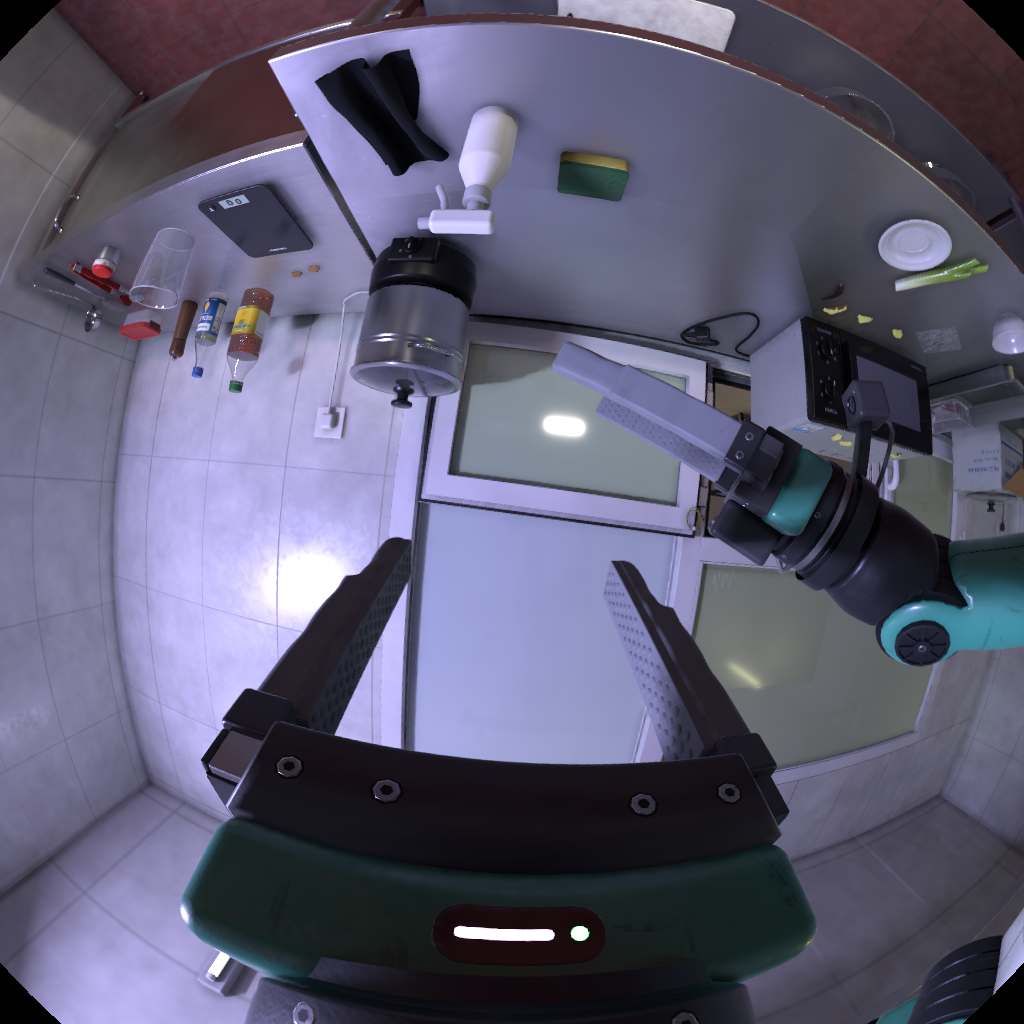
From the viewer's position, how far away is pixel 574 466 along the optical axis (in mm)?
952

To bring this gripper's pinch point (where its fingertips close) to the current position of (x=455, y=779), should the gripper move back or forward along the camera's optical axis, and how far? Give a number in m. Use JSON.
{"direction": "back", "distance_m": 0.116}

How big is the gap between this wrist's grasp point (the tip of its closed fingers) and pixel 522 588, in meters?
0.889

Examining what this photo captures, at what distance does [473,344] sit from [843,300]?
33.84 inches

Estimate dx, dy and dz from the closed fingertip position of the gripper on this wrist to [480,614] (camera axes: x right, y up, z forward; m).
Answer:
(-0.081, -0.242, 0.873)

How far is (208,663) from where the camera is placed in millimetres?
1005

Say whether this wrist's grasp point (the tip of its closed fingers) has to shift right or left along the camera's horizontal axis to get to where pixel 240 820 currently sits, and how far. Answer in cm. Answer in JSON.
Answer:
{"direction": "left", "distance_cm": 3.5}

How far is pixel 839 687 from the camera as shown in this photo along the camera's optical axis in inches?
40.09

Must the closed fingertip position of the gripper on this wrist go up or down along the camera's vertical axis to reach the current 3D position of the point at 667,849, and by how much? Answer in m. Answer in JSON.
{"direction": "down", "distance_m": 0.022}

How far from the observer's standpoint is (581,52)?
0.768ft

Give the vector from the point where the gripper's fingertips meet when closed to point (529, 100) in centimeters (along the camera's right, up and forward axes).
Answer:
(2.2, 52.1, 15.2)

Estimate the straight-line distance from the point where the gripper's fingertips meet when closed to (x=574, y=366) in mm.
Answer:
106

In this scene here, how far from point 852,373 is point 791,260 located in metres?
0.294

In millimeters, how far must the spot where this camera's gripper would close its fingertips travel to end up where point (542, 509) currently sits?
765

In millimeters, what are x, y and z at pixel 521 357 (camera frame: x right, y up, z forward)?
(23, 375, 951)

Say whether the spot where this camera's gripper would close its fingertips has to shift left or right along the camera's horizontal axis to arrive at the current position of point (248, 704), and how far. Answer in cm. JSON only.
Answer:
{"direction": "left", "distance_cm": 5.1}

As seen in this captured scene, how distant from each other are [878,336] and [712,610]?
843mm

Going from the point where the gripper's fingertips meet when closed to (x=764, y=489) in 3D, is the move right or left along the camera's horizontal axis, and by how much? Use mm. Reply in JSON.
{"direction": "right", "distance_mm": 119}

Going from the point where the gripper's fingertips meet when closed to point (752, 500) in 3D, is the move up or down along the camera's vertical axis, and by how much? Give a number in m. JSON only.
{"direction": "up", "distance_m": 0.029}

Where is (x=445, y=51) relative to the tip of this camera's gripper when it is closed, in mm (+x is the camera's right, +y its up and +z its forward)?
(-72, 530, 74)
